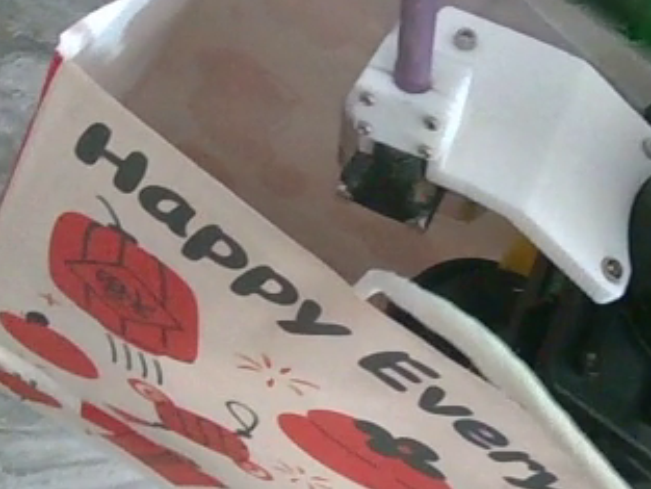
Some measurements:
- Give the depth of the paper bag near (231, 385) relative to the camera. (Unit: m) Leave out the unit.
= 0.24
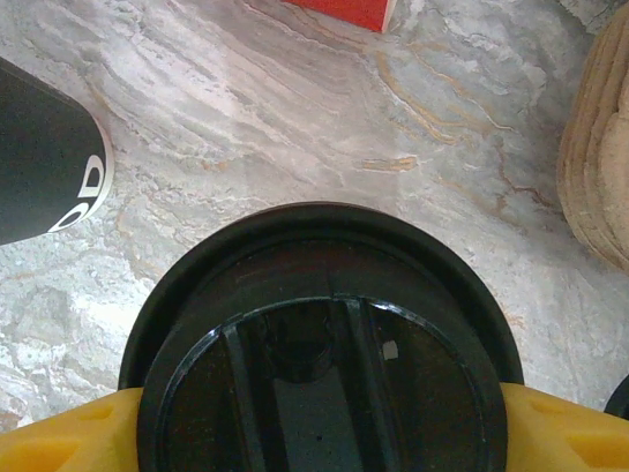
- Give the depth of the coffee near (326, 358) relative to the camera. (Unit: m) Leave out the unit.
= 0.08
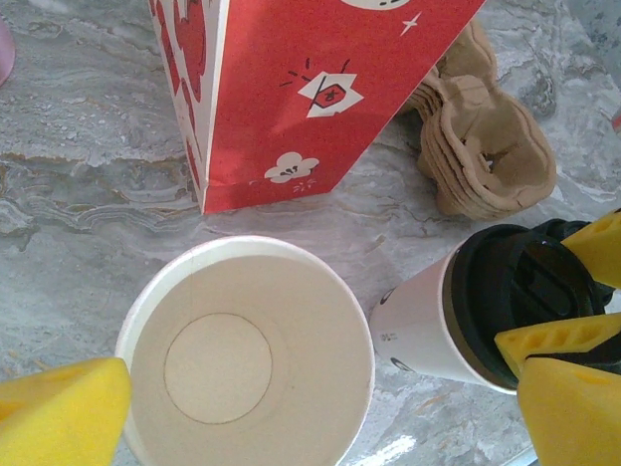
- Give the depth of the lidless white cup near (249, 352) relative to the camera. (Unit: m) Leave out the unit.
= 0.23
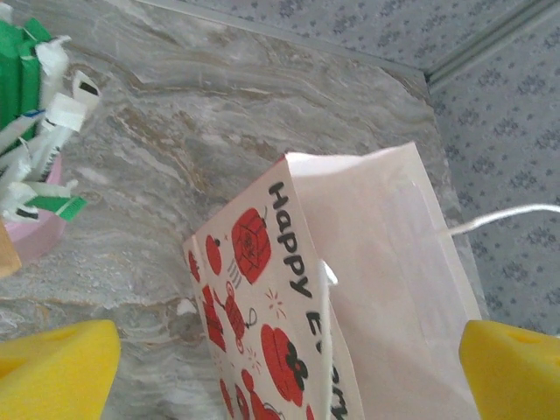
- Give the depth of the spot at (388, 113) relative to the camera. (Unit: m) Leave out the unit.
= 0.67
